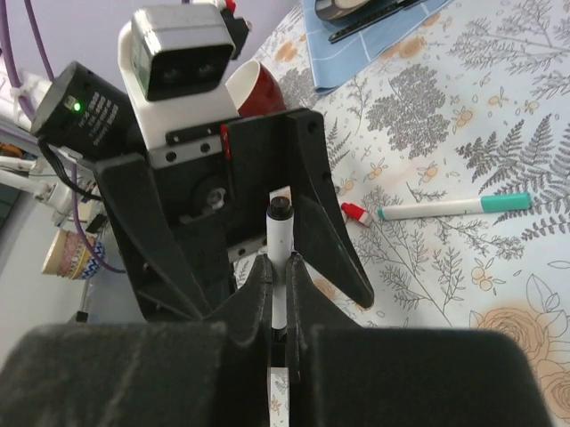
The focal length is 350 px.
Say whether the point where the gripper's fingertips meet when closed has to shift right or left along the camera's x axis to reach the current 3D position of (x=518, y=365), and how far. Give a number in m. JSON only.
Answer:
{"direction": "right", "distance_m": 0.023}

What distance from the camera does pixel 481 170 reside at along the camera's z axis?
0.29m

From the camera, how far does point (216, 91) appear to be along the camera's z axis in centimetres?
20.0

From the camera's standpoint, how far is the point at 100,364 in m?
0.03

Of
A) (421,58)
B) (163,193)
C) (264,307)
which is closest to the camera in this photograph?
(264,307)

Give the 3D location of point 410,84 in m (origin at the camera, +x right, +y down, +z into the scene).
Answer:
(0.139, -0.147, 0.387)

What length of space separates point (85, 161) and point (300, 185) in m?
0.14

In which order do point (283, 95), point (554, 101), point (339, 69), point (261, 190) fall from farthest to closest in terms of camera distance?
point (283, 95) > point (339, 69) > point (554, 101) > point (261, 190)

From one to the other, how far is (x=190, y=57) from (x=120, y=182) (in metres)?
0.07

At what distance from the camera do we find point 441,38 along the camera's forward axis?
381mm

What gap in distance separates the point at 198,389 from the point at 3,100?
1.212 ft

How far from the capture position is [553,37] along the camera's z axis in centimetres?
29.0

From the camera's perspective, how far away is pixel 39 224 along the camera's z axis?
8.336ft

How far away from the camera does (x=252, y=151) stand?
0.694ft

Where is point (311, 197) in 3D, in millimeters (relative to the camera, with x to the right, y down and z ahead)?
(16, -12, 217)

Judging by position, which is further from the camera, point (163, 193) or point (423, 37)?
point (423, 37)

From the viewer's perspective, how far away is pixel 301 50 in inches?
24.16

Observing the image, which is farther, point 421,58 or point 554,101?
point 421,58

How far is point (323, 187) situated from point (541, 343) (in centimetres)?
16.5

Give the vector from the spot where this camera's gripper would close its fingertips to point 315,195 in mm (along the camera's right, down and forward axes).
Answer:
(20, -33, 63)

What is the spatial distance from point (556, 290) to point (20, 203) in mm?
3203

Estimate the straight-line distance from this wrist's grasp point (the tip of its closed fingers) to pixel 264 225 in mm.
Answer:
99

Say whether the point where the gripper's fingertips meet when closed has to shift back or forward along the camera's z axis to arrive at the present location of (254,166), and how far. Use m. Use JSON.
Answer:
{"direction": "forward", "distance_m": 0.067}

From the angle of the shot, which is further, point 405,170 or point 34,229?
point 34,229

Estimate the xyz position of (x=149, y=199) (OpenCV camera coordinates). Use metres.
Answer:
(-0.064, -0.008, 0.165)

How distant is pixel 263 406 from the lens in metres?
0.07

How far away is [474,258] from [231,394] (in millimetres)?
262
